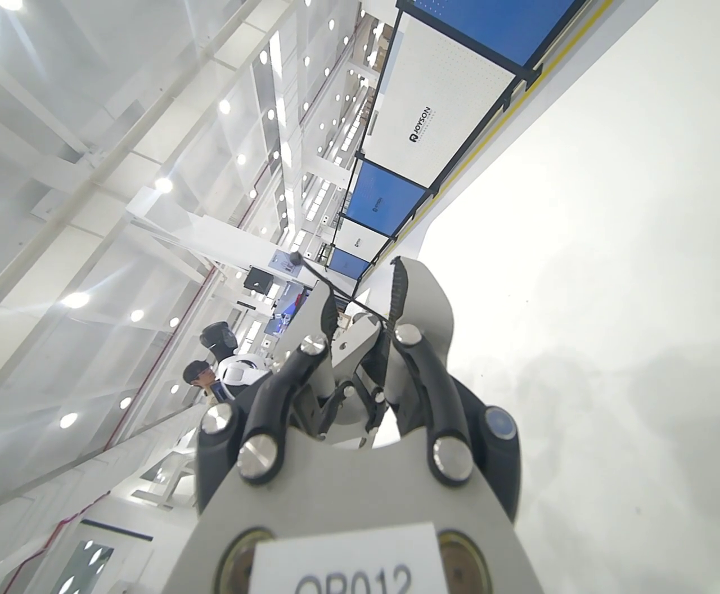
Estimate how far the point at (94, 59) lies from the point at (309, 180) in the physical scene. (in m) No need to be exact. Number only. Answer: 4.1
Need depth of the point at (644, 140) from the camera. (in m) No need to be exact. Number only. Answer: 0.2
What's the as-the-crow-flies distance from the point at (397, 186) to the point at (142, 179), in m? No need to be exact. Number only. Answer: 4.3
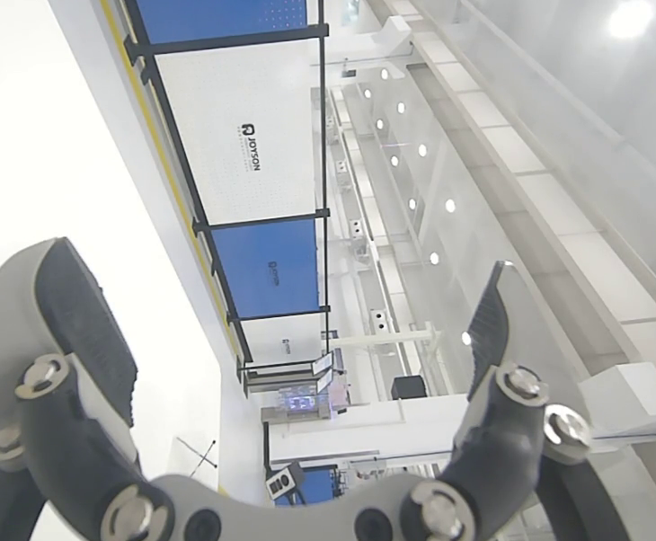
Estimate how far the point at (458, 173) lies from the point at (611, 58) in the physical scene. (in m) No need to be exact. Number only. Answer: 2.2
Need depth of the point at (654, 399) from the camera. (in m) No need to be exact. Number only. Answer: 3.5
What's the as-the-crow-flies distance from the point at (420, 117) to the point at (449, 27), in m? No need to be exact. Number only. Answer: 1.3
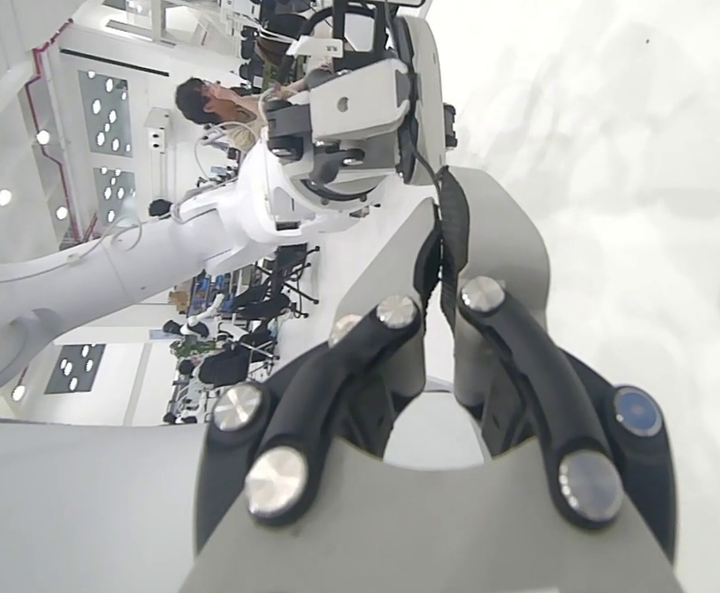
Need depth of the point at (139, 31) from the camera. (in m) No need to be exact. Number only. Answer: 5.1
What's the as-the-crow-flies distance from the point at (139, 31) to the point at (365, 9), in m? No need to be exact. Number only. Answer: 6.4
